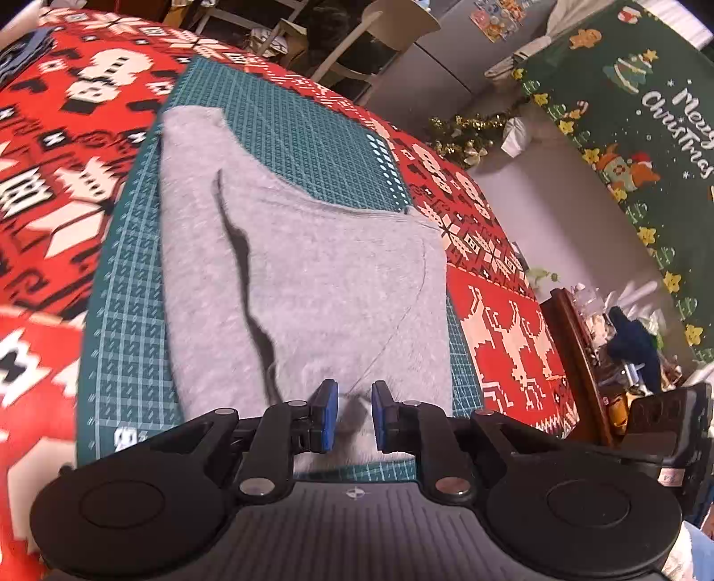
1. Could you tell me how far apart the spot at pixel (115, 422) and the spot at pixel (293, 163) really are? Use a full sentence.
From the spot at pixel (115, 422) to the spot at pixel (293, 163) it is 25.0 cm.
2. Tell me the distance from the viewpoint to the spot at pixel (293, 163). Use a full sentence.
The distance between the camera and the spot at pixel (293, 163) comes out to 27.5 cm.
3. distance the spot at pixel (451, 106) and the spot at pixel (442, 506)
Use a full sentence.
The estimated distance from the spot at pixel (442, 506) to the spot at pixel (451, 106) is 194.0 cm.
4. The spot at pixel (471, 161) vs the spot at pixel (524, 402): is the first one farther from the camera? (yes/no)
yes
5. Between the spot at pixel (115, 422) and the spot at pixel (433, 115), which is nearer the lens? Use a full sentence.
In the comparison between the spot at pixel (433, 115) and the spot at pixel (115, 422), the closer to the camera is the spot at pixel (115, 422).
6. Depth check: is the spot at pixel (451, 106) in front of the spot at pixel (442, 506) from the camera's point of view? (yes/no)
no
